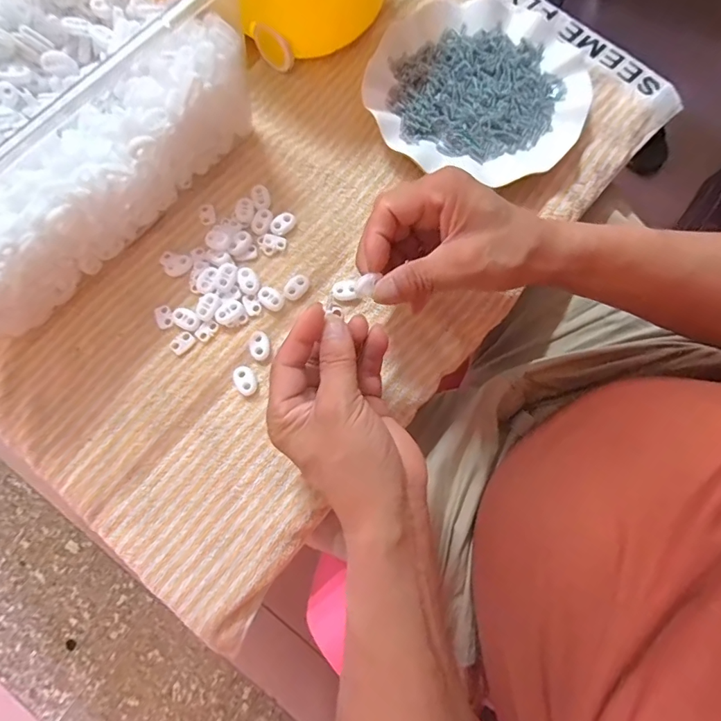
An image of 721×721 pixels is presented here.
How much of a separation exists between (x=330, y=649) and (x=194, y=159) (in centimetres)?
37.1

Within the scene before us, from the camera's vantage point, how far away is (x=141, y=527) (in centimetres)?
31.1

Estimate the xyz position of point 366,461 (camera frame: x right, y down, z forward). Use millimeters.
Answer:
(3, 54, 234)

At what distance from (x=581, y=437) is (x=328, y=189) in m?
0.28

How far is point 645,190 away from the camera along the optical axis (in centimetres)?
96.7

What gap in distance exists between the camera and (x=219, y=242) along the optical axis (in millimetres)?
345

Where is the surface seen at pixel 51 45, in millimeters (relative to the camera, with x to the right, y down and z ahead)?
(-235, -240, 334)

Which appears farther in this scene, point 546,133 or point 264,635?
point 264,635

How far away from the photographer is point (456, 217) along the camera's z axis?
0.857 ft

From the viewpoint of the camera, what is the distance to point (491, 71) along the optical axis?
0.39 meters

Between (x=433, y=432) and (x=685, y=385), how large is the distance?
202 mm

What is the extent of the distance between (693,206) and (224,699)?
1298 millimetres

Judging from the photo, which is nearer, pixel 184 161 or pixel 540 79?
pixel 184 161

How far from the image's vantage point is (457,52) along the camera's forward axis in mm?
387

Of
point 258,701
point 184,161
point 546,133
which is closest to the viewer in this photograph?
point 184,161

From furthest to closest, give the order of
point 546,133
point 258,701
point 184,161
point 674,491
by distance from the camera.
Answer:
point 258,701 → point 546,133 → point 184,161 → point 674,491

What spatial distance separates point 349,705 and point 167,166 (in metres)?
0.37

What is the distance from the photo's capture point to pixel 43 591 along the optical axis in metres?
0.76

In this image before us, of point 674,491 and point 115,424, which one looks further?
point 115,424

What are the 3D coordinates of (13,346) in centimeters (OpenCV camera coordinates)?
(-26.7, -1.0, 33.7)

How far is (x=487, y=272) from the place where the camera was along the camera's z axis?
26.4cm

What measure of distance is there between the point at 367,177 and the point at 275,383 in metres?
0.21

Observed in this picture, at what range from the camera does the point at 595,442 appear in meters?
0.30
